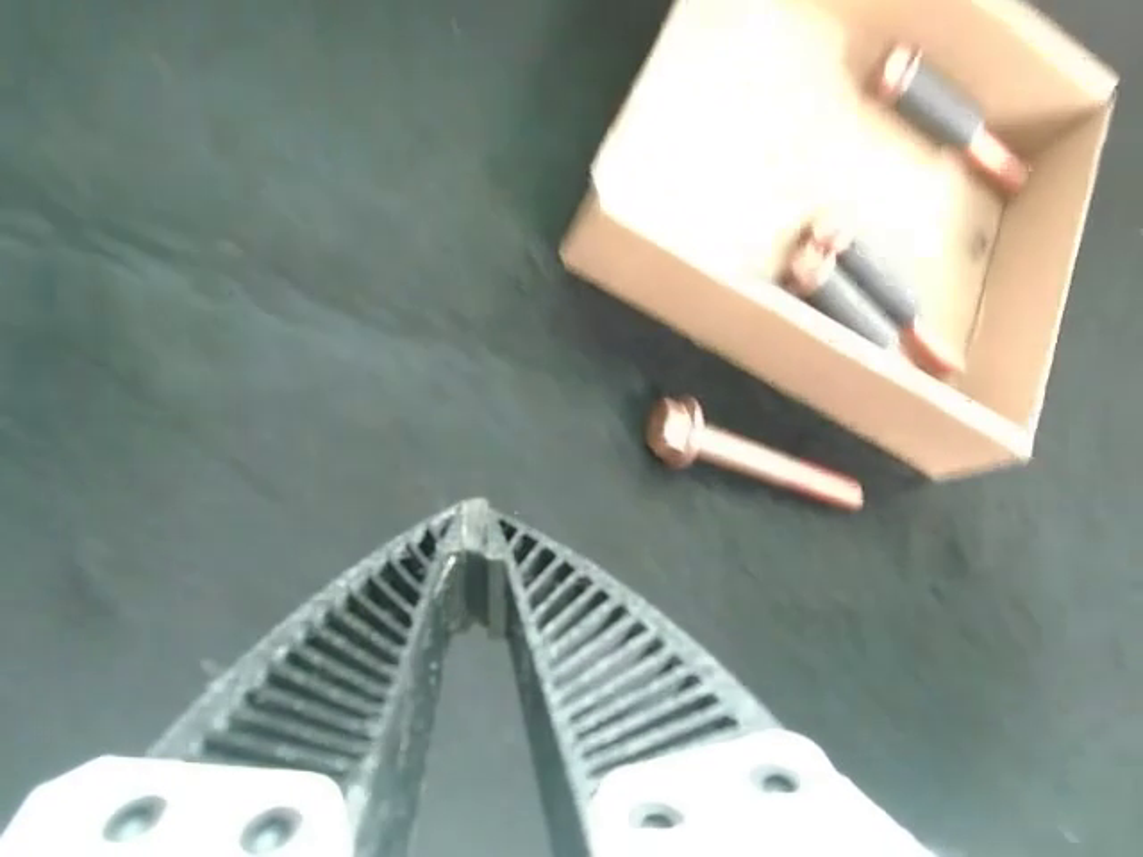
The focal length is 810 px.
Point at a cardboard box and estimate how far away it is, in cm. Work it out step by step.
Pixel: (752, 129)
Opposite edges: (646, 68), (1067, 287)
Size in the image = √((1067 − 646)² + (287 − 68)²) = 475 px
True size ≈ 15.3 cm
Distance from the camera = focal length × true size ÷ size in the image = 810 × 15.3 ÷ 475 = 26.1 cm
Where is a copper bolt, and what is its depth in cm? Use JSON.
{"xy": [681, 436], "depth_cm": 23.4}
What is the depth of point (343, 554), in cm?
20.9
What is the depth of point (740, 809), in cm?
7.5
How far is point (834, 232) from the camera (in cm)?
26.9
